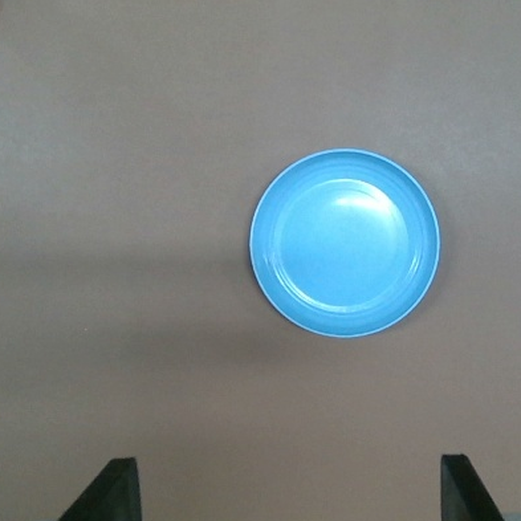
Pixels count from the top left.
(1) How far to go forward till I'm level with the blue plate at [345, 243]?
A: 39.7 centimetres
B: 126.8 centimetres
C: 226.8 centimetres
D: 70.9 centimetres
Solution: A
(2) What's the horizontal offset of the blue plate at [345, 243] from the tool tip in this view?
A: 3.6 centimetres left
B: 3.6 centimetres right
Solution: B
